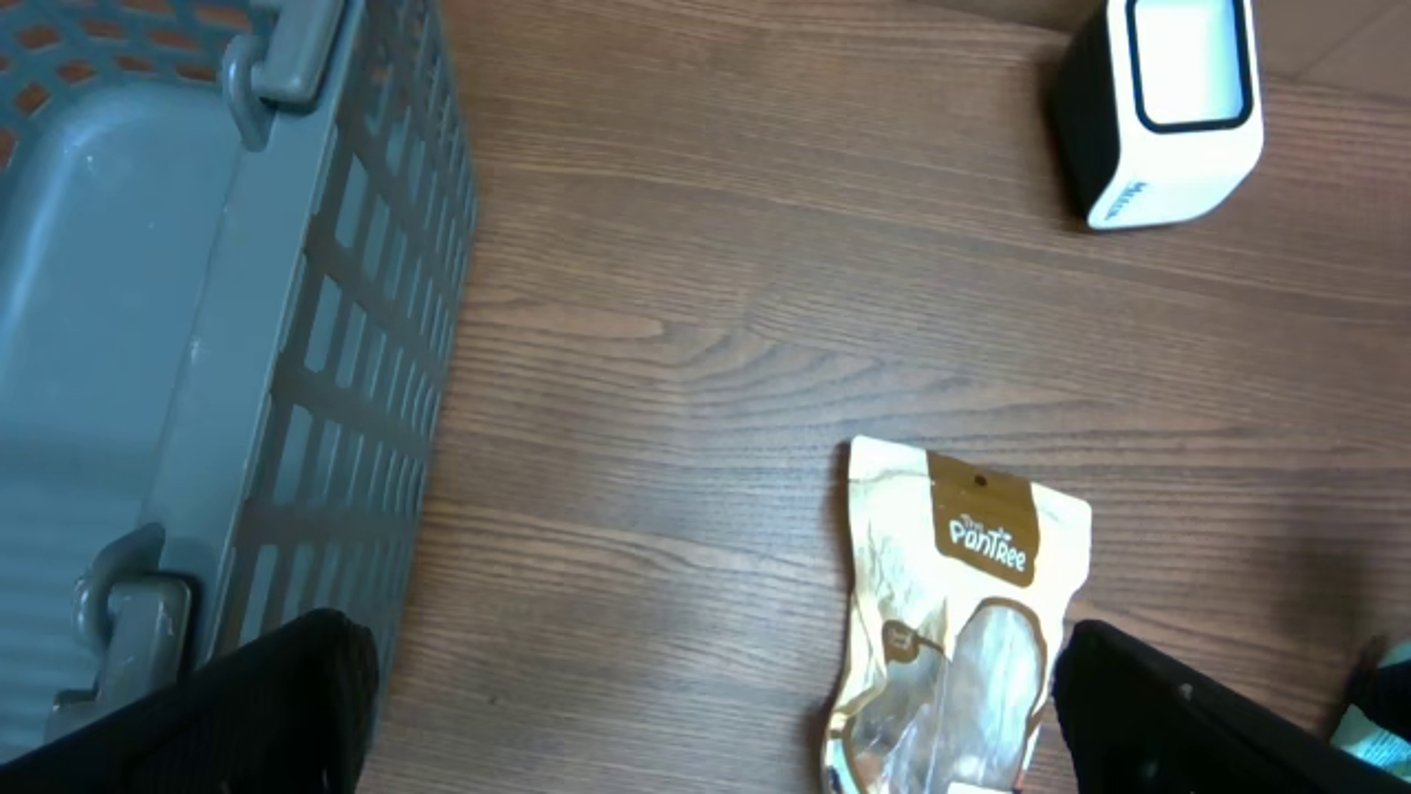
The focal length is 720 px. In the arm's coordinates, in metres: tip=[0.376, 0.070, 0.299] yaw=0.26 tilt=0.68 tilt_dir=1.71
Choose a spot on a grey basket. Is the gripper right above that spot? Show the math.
Grey basket: at (144, 287)
Where the gripper would land: (649, 580)
Gap right in the picture ≈ -0.276 m
Gap up in the picture ≈ 0.148 m
Picture right, in the arm's axes = (cos(yaw), sin(yaw)) = (cos(0.26), sin(0.26)) = (0.966, 0.257)
Picture up, in the arm's axes = (-sin(yaw), cos(yaw)) = (-0.257, 0.966)
Move = gap right · picture right + gap up · picture up = -0.276 · (0.966, 0.257) + 0.148 · (-0.257, 0.966) = (-0.305, 0.072) m
New position = tip + move = (0.376, 0.070) + (-0.305, 0.072) = (0.071, 0.142) m
Length of the move = √((-0.305)² + 0.072²) = 0.313 m
Lined up (within 0.02 m)? 0.313 ≥ 0.02, so no
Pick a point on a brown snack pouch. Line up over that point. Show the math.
Brown snack pouch: at (973, 539)
Where the gripper would land: (649, 580)
Gap right in the picture ≈ 0.166 m
Gap up in the picture ≈ 0.023 m
Picture right, in the arm's axes = (cos(yaw), sin(yaw)) = (cos(0.26), sin(0.26)) = (0.966, 0.257)
Picture up, in the arm's axes = (-sin(yaw), cos(yaw)) = (-0.257, 0.966)
Move = gap right · picture right + gap up · picture up = 0.166 · (0.966, 0.257) + 0.023 · (-0.257, 0.966) = (0.154, 0.065) m
New position = tip + move = (0.376, 0.070) + (0.154, 0.065) = (0.530, 0.135) m
Length of the move = √(0.154² + 0.065²) = 0.167 m
Lined up already (within 0.02 m)? 0.167 ≥ 0.02, so no
